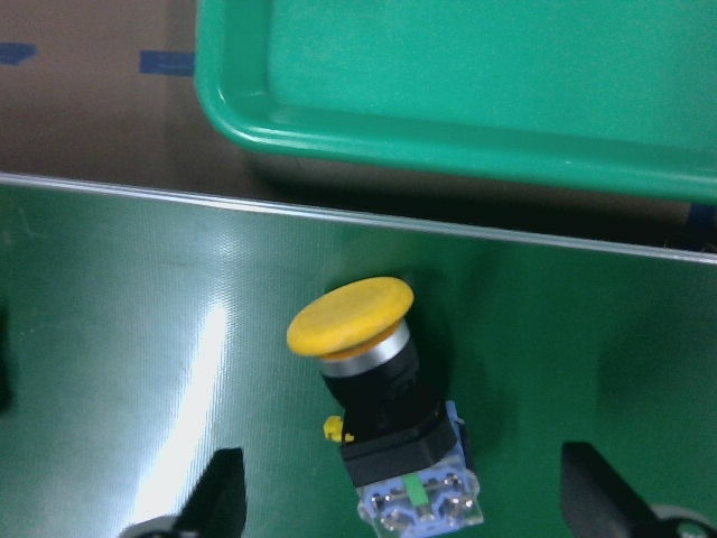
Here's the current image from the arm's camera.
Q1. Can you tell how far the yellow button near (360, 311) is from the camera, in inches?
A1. 6.1 in.

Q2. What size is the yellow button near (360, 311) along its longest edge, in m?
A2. 0.041 m.

